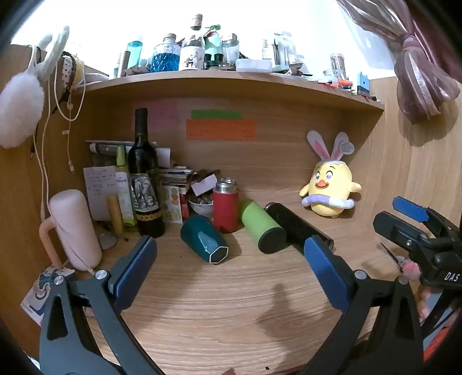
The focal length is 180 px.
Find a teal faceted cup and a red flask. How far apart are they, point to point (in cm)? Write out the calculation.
Teal faceted cup: pixel (204, 241), depth ≈ 31.0 cm
Red flask: pixel (226, 205), depth ≈ 40.2 cm
Difference across the image ≈ 6.8 cm
Depth difference = 40.2 - 31.0 = 9.2 cm
Straight-line distance = √(difference across the image² + depth difference²) = √(6.8² + 9.2²) = 11.4 cm
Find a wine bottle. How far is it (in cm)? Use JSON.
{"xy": [144, 179], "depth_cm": 33.4}
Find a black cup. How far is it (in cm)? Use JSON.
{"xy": [297, 226], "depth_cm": 35.1}
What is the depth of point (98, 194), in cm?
35.7
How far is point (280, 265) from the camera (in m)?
0.316
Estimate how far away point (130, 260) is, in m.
0.073
